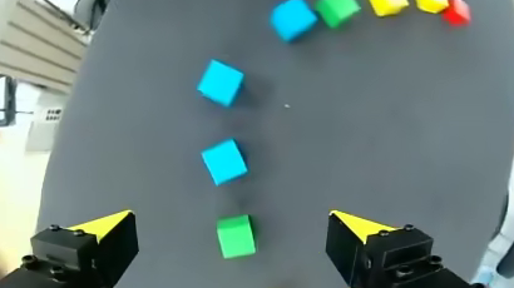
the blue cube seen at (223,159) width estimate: 3 cm.
